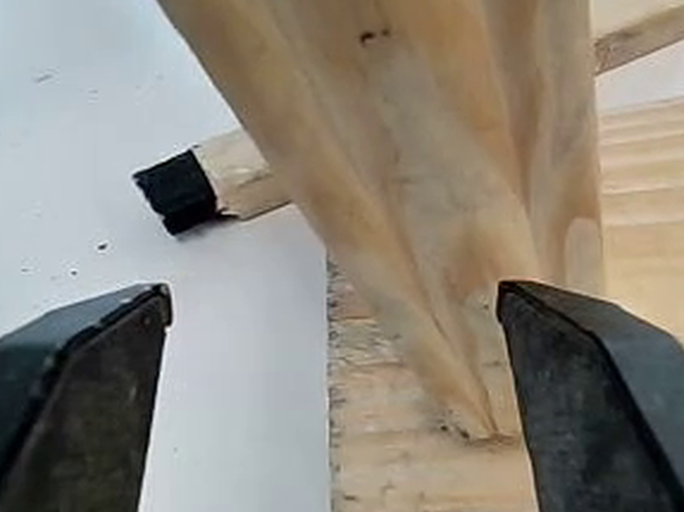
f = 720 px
Q1. Measure the straight-line distance from the spot at (380, 5) to the spot at (222, 234).
(1) 0.043 m
(2) 0.194 m
(3) 0.091 m
(4) 0.020 m
A1. 2

Q2. Let me check the distance from the spot at (518, 175) to the spot at (98, 391).
(1) 0.037 m
(2) 0.109 m
(3) 0.076 m
(4) 0.053 m
A2. 3

Q3. Roughly how far is the spot at (546, 105) from the spot at (461, 241) in the actual scene?
(1) 0.003 m
(2) 0.026 m
(3) 0.013 m
(4) 0.007 m
A3. 2

Q4. From this vantage point, how far off is the spot at (461, 241)?
(1) 0.063 m
(2) 0.124 m
A4. 2

Q5. What's the camera's distance to the spot at (518, 175)?
(1) 0.269 m
(2) 0.120 m
(3) 0.180 m
A5. 2

